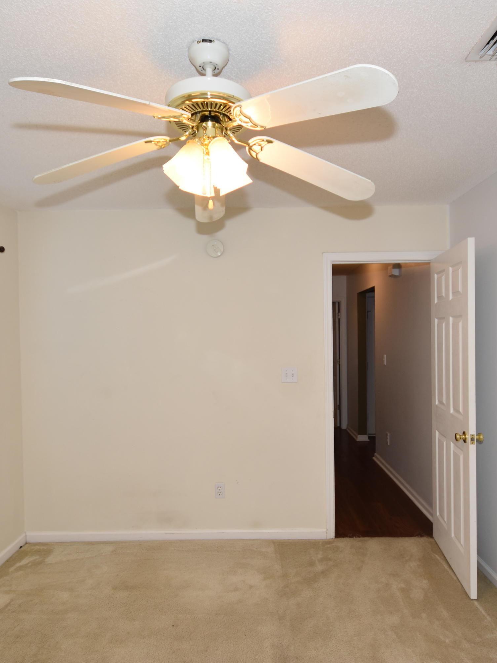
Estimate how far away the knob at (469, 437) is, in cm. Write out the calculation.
Edge pixels: (454, 436), (484, 439)
Actual size ≈ 17.4 cm
Size in the image = √((484 - 454)² + (439 - 436)²) = 30 px
Focal length ≈ 410 px
Depth = focal length × actual size / size in the image = 410 × 17.4 / 30 = 237.8 cm
